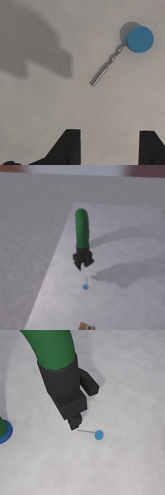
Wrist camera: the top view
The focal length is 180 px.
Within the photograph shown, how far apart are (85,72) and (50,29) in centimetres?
6.4

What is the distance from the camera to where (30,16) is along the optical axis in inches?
8.57

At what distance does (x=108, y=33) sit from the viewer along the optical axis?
20.9 cm

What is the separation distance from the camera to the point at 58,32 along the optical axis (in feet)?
0.71

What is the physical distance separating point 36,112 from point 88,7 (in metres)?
0.14

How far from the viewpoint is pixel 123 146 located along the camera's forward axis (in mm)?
226

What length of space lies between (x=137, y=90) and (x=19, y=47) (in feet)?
0.50

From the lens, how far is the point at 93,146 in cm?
23.1

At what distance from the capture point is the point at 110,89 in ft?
0.72

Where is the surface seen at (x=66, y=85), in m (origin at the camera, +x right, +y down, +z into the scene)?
(-0.019, 0.004, 0.224)

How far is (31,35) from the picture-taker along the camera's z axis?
0.22 meters

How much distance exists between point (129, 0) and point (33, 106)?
0.564ft

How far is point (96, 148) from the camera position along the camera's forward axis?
0.23 metres

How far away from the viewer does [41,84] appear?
0.746ft

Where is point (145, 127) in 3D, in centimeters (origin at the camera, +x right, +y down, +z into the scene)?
(8.0, 5.8, 22.0)

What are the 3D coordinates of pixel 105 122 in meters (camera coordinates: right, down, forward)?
(0.030, 0.051, 0.224)
